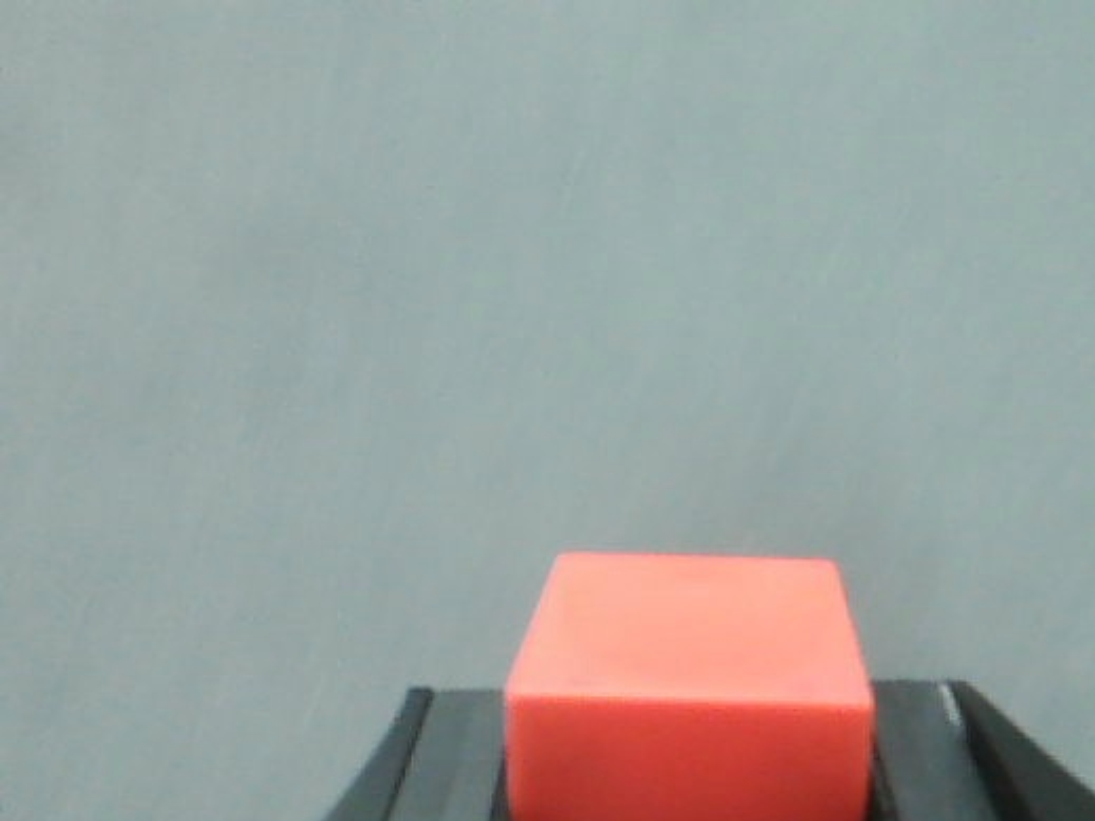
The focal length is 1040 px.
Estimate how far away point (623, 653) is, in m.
0.103
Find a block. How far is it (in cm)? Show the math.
Location: (690, 691)
Opposite edges: (507, 767), (867, 779)
Size in pixels = √((867 − 507)² + (779 − 767)²) = 360 px
True size ≈ 3.3 cm
Depth = focal length × true size / size in pixels = 1040 × 3.3 / 360 = 9.5 cm
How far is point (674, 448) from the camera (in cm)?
37.9
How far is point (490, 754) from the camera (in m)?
0.098
